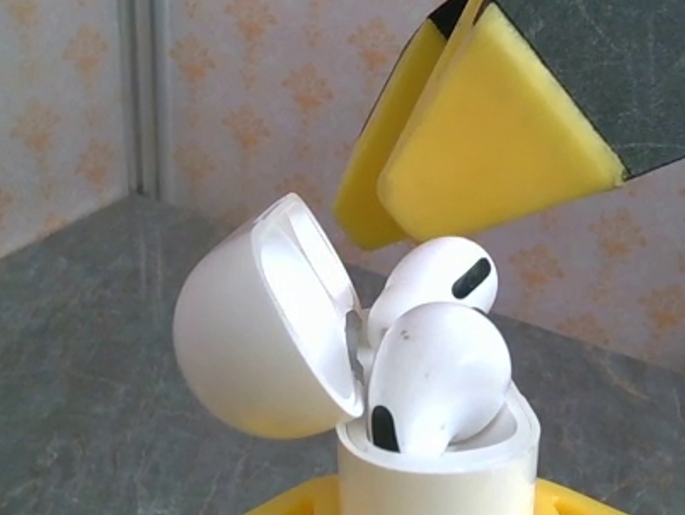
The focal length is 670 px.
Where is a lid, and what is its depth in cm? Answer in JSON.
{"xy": [266, 316], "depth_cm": 6.5}
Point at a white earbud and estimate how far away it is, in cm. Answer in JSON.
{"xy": [452, 270], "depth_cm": 8.9}
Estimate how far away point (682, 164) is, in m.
0.62
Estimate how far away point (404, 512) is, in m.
0.06
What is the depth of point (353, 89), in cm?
69.5
